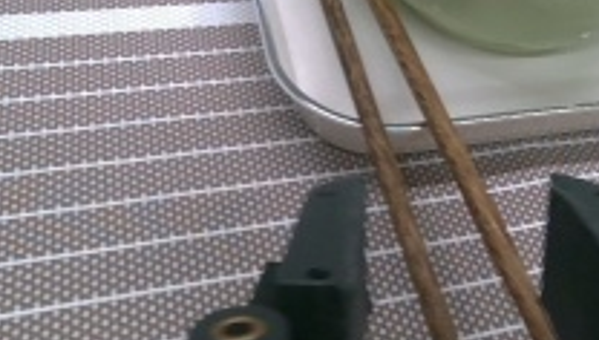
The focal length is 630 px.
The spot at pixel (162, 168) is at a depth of 16 centimetres.
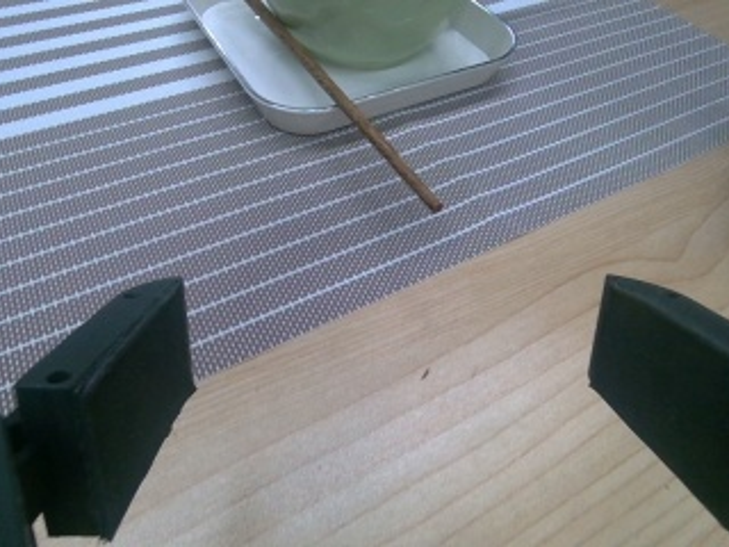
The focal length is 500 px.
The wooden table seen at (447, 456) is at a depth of 15 centimetres.
